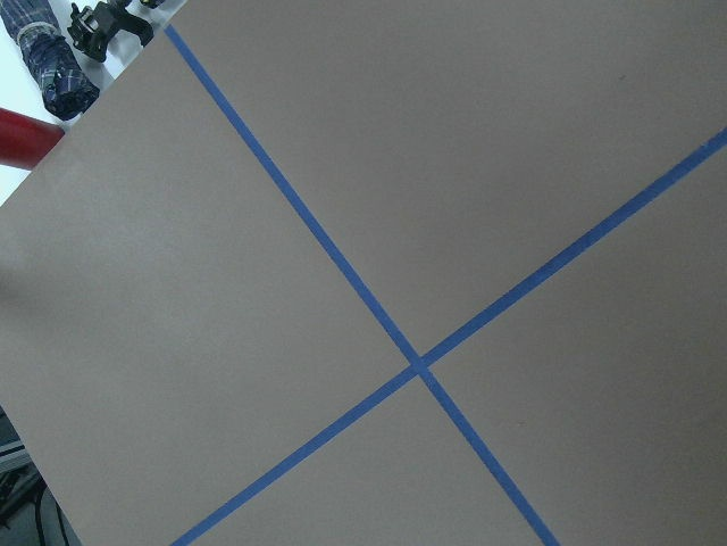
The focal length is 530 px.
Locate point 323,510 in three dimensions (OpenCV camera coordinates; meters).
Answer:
(-0.036, 0.204, 0.462)

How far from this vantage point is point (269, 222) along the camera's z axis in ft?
1.557

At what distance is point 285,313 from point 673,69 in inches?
14.07

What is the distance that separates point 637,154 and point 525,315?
0.144 m

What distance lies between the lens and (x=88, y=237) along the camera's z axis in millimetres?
532

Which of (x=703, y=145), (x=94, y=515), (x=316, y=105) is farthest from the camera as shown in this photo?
(x=94, y=515)

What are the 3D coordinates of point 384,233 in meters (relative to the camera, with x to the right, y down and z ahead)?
(0.017, -0.036, 0.444)

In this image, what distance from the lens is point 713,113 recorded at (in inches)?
14.75

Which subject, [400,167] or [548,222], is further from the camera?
[400,167]

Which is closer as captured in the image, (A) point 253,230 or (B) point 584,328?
(B) point 584,328

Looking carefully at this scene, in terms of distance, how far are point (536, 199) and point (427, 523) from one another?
0.277 metres

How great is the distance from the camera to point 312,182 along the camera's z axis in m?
0.462

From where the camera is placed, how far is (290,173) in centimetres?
46.8

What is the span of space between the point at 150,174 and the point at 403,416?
329 mm

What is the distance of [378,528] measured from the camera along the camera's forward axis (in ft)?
1.468

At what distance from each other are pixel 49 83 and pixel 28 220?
0.166 meters

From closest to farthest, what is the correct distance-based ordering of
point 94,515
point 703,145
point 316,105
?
point 703,145
point 316,105
point 94,515

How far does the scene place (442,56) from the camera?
1.408ft

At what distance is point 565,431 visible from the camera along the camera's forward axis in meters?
0.404

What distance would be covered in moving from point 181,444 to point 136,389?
7.0cm

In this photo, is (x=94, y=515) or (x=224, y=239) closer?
(x=224, y=239)

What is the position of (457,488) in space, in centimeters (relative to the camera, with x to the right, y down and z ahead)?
(7.5, 17.2, 42.8)

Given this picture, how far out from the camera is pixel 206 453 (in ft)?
1.624
